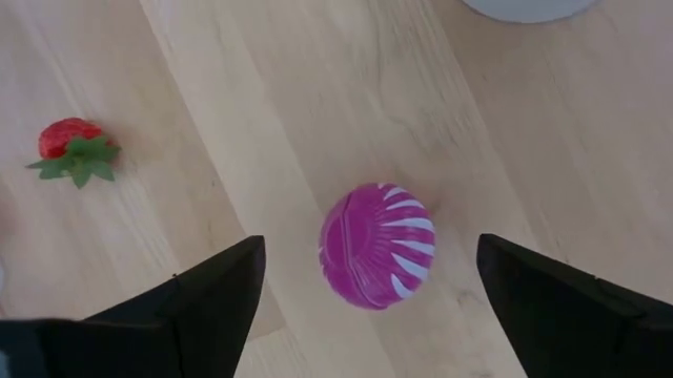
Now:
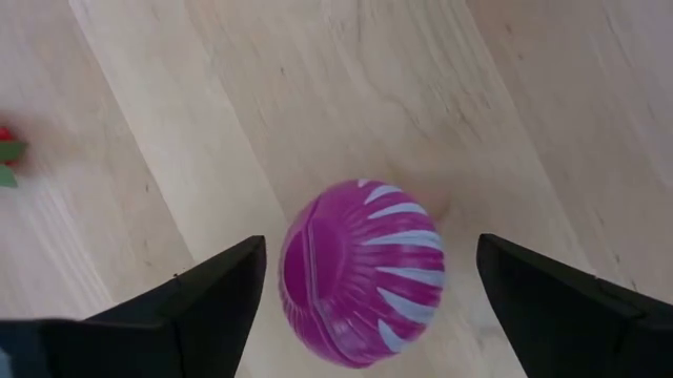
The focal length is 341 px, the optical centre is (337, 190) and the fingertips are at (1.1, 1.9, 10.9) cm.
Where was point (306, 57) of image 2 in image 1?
[339, 89]
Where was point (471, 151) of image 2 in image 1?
[457, 163]
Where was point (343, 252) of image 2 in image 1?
[368, 230]
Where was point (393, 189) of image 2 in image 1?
[402, 190]
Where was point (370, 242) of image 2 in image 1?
[386, 224]
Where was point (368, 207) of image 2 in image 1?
[386, 202]
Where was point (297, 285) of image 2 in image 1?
[336, 251]
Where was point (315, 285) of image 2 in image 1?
[350, 250]
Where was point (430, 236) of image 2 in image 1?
[426, 222]
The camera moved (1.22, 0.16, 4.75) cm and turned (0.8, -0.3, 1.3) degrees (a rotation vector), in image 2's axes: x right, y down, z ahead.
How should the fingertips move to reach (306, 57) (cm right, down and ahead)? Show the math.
In image 1: (339, 89)
Lens distortion: small
With the camera's turn undone = (339, 89) rotated by (-0.8, 0.3, -1.3) degrees = (339, 94)
Parallax in y = 94 - 57 = 37 px
Pixels from centre = 94 - 190 = -96 px
Depth = (focal length * move down - pixels from centre * move ahead) / parallax = (341 * 0.16 - (-96) * 4.75) / 37 = (54.56 - (-456)) / 37 = 510.56 / 37 = 13.8 cm
Right of the camera = (x - centre x) * depth / focal length = (306 - 337) * 13.8 / 341 = -1.3 cm
Down from the camera = (y - centre y) * depth / focal length = (57 - 190) * 13.8 / 341 = -5.4 cm
From the fingertips = (right, down, depth) - fingertips = (-1.3, -5.4, 13.8) - (1.1, 1.9, 10.9) = (-2.4, -7.3, 2.9) cm
Between the fingers? no
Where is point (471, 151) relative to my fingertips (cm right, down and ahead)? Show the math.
In image 1: (457, 163)
Lens distortion: small
With the camera's turn undone = (457, 163) rotated by (-0.8, 0.3, -1.3) degrees = (458, 165)
Parallax in y = 165 - 151 = 14 px
Pixels from centre = 165 - 190 = -25 px
Depth = (focal length * move down - pixels from centre * move ahead) / parallax = (341 * 0.16 - (-25) * 4.75) / 14 = (54.56 - (-118.75)) / 14 = 173.31 / 14 = 12.4 cm
Right of the camera = (x - centre x) * depth / focal length = (471 - 337) * 12.4 / 341 = 4.9 cm
Down from the camera = (y - centre y) * depth / focal length = (151 - 190) * 12.4 / 341 = -1.4 cm
From the fingertips = (right, down, depth) - fingertips = (4.9, -1.4, 12.4) - (1.1, 1.9, 10.9) = (3.8, -3.3, 1.5) cm
Between the fingers? no
